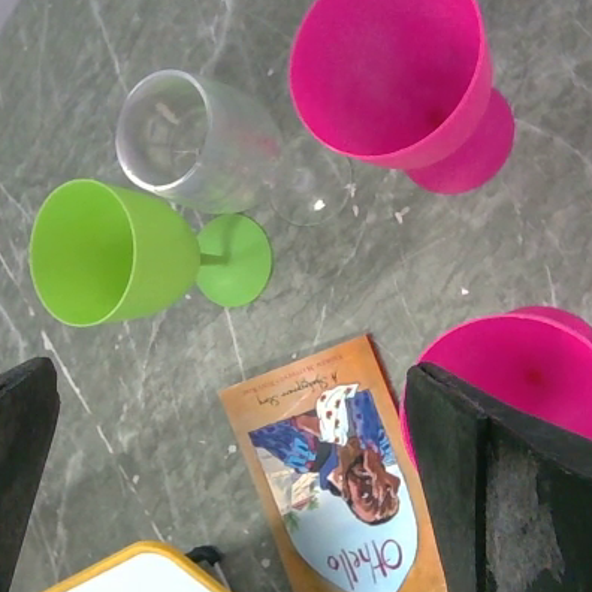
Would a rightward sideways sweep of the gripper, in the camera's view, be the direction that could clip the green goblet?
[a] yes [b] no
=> b
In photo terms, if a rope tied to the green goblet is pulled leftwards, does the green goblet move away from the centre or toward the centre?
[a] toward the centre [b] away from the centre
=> b
